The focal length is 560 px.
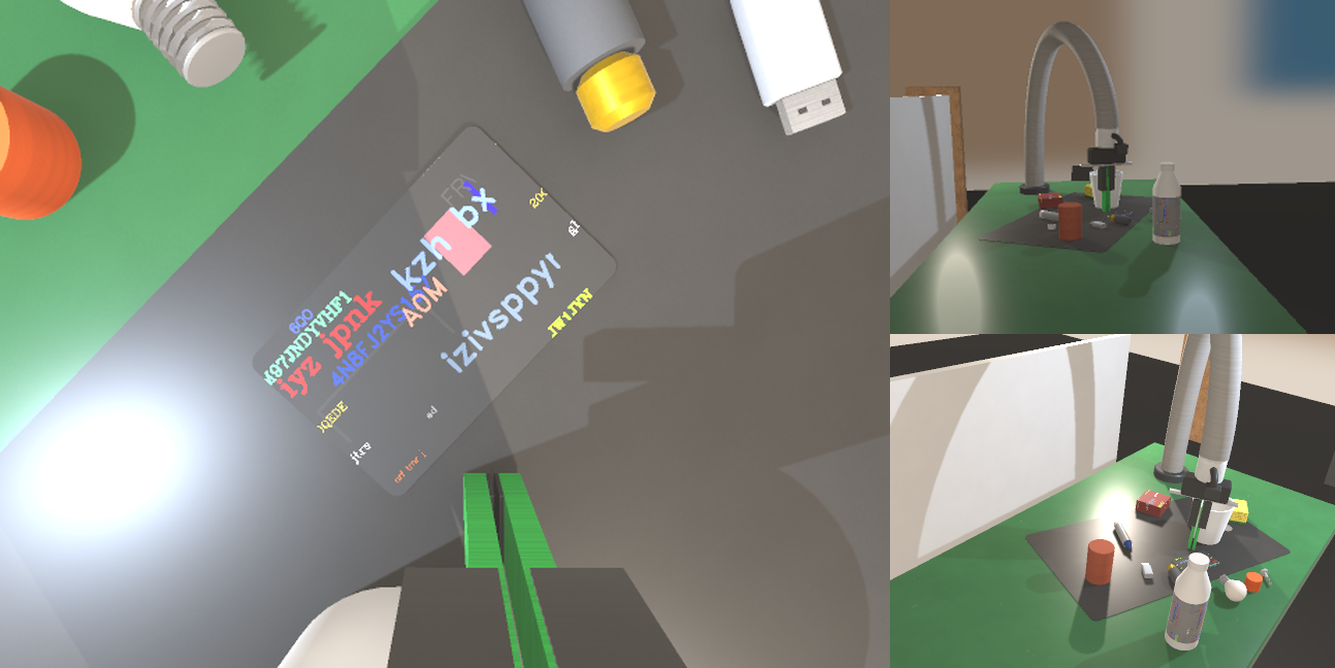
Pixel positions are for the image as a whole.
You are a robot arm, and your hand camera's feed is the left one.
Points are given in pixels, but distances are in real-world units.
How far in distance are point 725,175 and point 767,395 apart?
60 millimetres

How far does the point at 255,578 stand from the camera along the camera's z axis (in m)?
0.150

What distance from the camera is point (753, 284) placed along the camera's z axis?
147 millimetres

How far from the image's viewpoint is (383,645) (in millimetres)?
117

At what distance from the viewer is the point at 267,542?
5.89 inches

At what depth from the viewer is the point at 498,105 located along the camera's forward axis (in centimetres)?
14.4

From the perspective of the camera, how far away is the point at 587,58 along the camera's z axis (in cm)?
12.5

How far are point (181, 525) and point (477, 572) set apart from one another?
3.75 inches

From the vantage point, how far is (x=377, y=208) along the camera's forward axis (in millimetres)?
145

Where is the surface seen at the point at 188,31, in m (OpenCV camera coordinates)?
(-0.054, -0.063, 0.117)

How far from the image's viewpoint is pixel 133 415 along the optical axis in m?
0.147

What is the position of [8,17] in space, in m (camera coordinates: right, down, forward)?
(-0.111, -0.081, 0.142)

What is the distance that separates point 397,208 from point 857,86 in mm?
124
